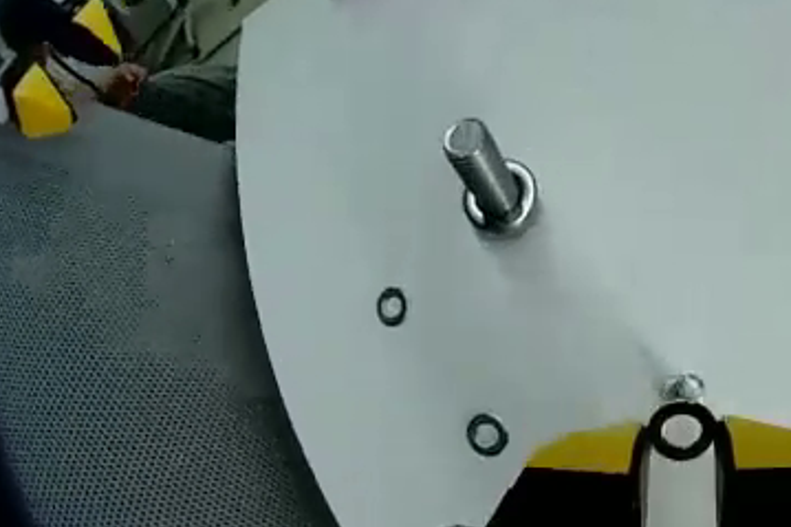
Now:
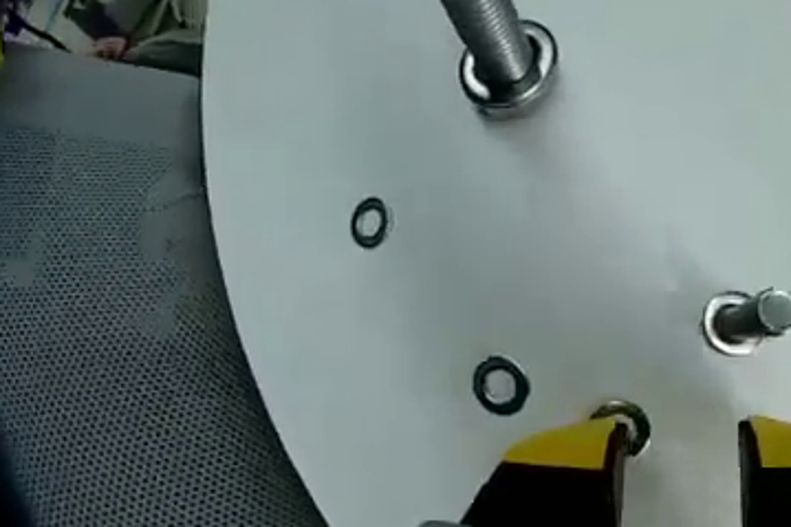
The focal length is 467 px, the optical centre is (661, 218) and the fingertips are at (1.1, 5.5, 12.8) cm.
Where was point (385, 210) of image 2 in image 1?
[404, 298]
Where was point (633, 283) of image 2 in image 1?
[605, 364]
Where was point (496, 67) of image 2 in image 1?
[491, 203]
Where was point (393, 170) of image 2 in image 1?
[406, 266]
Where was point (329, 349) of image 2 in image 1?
[356, 399]
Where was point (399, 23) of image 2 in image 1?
[413, 138]
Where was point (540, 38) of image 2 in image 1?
[525, 178]
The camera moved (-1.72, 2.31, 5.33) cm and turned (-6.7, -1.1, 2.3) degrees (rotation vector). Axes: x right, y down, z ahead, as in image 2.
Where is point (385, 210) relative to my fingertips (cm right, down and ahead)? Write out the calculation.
In image 1: (404, 298)
Lens distortion: too large to triangulate
Depth ≈ 15.2 cm
Right of the camera ≈ -10.3 cm
Down from the camera ≈ -0.3 cm
From the fingertips = (right, down, depth) − fingertips = (-10.3, -0.3, 15.2) − (1.1, 5.5, 12.8) = (-11.4, -5.8, 2.4) cm
Would the fingertips close on that exact spot? no
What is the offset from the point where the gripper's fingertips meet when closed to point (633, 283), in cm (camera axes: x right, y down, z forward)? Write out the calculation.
In image 1: (605, 364)
Lens distortion: too large to triangulate
Depth ≈ 14.7 cm
Right of the camera = (x − centre x) × depth ÷ focal length = (633 − 661) × 14.7 ÷ 467 = -0.9 cm
Down from the camera = (y − centre y) × depth ÷ focal length = (283 − 218) × 14.7 ÷ 467 = 2.0 cm
From the fingertips = (right, down, depth) − fingertips = (-0.9, 2.0, 14.7) − (1.1, 5.5, 12.8) = (-2.0, -3.5, 1.9) cm
Would the fingertips close on that exact spot? no
